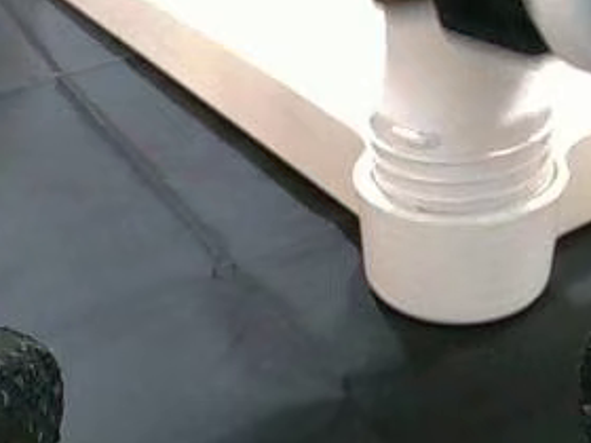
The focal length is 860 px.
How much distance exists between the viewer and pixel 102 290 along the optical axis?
235mm

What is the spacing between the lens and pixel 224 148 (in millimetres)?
303

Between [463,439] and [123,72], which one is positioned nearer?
[463,439]

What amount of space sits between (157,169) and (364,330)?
114mm

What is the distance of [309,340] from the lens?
0.687 ft

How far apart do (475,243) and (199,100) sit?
0.172m

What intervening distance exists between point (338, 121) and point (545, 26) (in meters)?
0.123

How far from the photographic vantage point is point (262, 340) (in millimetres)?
211

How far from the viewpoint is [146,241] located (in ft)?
0.836

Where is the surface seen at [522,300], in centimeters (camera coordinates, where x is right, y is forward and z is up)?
(5.5, 21.0, -2.0)

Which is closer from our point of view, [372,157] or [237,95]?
[372,157]

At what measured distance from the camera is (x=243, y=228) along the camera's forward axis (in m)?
0.256

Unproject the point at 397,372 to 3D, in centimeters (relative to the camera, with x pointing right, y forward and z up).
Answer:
(2.4, 19.8, -3.5)

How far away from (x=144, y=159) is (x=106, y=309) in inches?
3.48

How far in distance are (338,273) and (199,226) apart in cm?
5.0

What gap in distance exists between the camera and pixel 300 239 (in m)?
0.249

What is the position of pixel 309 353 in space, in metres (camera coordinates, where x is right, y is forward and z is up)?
(0.003, 0.205, -0.032)

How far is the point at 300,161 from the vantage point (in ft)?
0.897

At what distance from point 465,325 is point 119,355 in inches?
3.38

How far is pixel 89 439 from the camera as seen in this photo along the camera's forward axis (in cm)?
18.6
